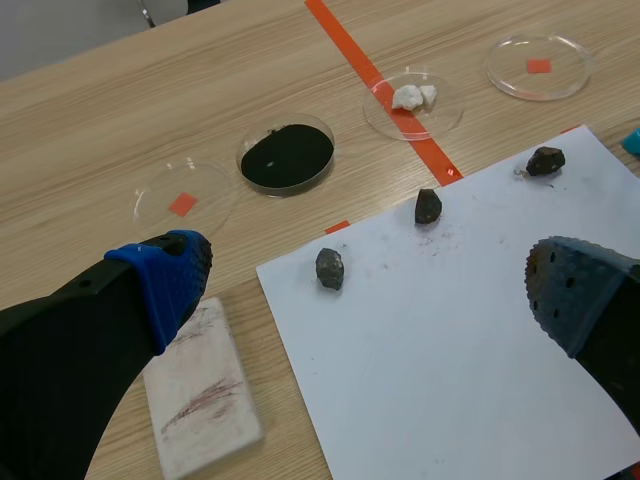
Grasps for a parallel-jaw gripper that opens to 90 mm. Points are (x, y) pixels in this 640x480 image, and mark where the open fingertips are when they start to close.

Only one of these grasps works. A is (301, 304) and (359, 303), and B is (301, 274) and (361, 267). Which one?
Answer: B

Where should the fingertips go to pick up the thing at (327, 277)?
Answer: [[303, 271], [359, 271]]

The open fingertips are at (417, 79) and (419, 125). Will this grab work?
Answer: Yes

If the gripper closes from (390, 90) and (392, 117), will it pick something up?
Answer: No

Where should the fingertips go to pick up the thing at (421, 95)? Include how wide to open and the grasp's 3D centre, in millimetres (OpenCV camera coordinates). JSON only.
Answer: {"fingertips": [[374, 113], [451, 89]], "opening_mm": 77, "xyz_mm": [84, -136, 364]}

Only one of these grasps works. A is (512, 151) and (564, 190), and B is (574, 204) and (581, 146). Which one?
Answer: A

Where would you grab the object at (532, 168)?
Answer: [[542, 198], [548, 137]]

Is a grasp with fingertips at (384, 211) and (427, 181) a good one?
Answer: No

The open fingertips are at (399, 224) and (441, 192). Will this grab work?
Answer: Yes

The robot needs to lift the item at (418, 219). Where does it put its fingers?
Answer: [[401, 207], [455, 215]]

